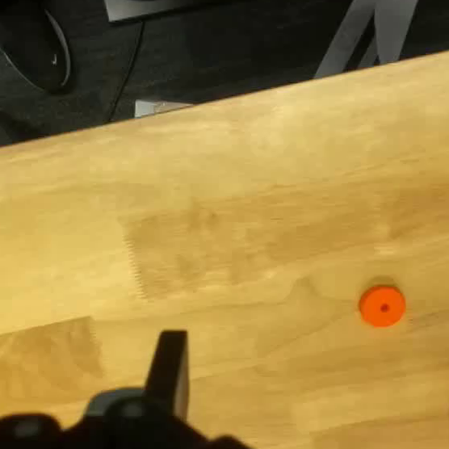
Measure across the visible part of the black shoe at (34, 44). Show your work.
Actual size ≈ 11.8 cm
Edge pixels: (10, 61), (59, 28)
Apparent size = √((59 − 10)² + (61 − 28)²) = 59 px
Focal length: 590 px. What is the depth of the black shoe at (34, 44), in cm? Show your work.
Distance = focal length × actual size ÷ apparent size = 590 × 11.8 ÷ 59 = 118.0 cm
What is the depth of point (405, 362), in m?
0.527
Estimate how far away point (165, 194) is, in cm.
47.7
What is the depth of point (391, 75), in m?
0.456
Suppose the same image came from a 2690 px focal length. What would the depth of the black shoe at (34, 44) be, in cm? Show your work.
Distance = focal length × actual size ÷ apparent size = 2690 × 11.8 ÷ 59 = 538.0 cm
